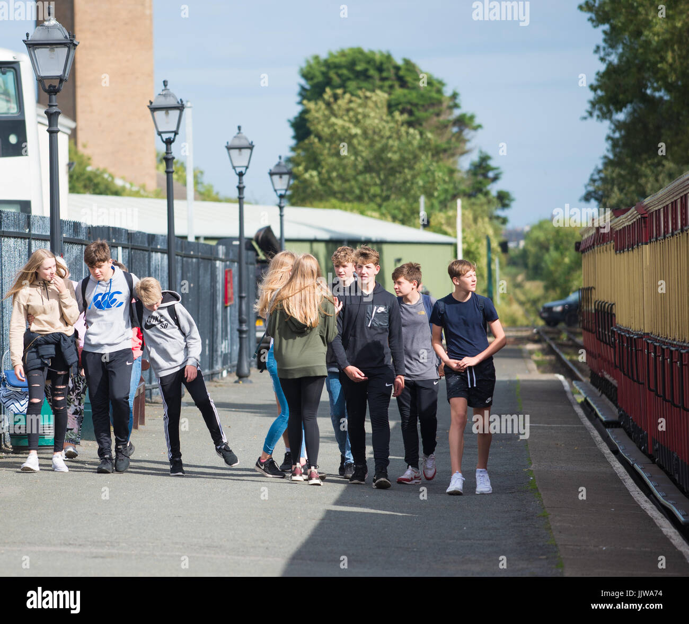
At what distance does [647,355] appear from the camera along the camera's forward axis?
32.1ft

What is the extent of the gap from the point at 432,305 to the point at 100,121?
5939 cm

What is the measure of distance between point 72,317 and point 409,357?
9.24 feet

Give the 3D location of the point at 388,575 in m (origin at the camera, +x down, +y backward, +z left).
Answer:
(1.36, -5.59, -0.23)

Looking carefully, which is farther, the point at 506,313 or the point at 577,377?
the point at 506,313

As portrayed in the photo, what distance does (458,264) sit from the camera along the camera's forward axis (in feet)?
26.7

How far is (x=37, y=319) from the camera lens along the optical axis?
8867mm

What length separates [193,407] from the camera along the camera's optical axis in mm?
14633

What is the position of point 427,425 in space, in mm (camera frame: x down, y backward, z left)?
(912, -8688, -668)

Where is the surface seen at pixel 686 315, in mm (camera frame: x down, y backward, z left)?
(25, -7699, -2444)

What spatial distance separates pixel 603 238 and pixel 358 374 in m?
7.51

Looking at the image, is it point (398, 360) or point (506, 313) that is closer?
point (398, 360)

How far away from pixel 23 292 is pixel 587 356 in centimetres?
1154

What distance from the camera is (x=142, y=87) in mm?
65562

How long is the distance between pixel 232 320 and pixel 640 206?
11772mm

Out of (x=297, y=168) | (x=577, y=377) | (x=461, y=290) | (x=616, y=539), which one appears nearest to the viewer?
(x=616, y=539)

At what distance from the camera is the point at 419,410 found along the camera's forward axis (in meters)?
8.62

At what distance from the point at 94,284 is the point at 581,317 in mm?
12313

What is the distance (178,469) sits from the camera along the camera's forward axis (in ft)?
29.2

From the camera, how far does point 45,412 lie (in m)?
10.1

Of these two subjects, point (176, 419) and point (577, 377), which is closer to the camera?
point (176, 419)

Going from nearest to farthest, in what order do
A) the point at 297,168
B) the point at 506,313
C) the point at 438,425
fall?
the point at 438,425 < the point at 506,313 < the point at 297,168

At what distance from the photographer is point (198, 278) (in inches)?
708
